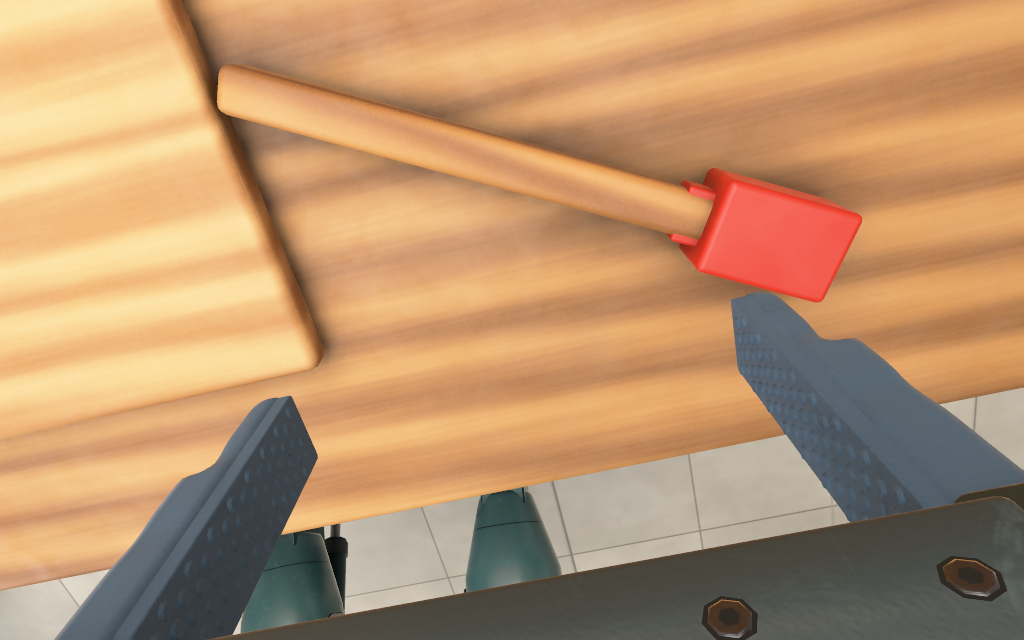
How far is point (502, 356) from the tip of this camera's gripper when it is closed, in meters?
0.25

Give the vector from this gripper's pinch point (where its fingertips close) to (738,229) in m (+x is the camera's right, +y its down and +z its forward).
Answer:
(0.120, -0.063, 0.166)

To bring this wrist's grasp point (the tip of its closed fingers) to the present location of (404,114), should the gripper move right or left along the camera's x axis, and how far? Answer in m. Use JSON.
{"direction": "left", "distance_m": 0.057}

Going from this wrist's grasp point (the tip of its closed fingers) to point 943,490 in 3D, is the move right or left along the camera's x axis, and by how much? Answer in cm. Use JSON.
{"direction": "right", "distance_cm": 5.5}

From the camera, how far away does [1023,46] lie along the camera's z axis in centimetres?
32.8

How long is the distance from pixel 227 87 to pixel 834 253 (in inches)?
13.00

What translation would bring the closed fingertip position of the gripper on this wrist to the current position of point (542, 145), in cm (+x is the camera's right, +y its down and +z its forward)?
(1.7, -11.6, 19.6)

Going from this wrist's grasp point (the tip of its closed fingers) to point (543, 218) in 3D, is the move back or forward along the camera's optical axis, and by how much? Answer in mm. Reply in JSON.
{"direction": "forward", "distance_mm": 212}

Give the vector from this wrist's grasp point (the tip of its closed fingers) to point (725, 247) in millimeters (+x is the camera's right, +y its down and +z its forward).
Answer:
(114, -54, 170)

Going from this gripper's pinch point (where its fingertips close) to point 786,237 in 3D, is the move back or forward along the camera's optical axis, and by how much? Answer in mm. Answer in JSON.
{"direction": "forward", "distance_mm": 167}

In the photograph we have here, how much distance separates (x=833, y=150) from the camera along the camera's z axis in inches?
13.76

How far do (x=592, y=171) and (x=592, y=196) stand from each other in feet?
0.04

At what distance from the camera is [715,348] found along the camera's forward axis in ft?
1.31

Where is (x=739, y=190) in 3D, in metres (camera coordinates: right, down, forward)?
(0.117, -0.067, 0.310)

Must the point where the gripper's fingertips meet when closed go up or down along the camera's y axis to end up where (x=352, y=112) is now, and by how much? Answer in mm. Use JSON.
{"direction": "up", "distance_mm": 124}

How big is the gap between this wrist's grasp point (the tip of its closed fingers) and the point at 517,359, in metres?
0.25

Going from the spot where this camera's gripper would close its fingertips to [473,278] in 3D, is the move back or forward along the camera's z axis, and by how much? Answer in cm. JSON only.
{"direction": "forward", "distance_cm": 22.7}

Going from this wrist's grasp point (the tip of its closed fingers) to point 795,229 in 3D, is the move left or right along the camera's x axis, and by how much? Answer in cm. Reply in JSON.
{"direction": "right", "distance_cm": 14.9}

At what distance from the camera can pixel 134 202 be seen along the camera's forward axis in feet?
1.10
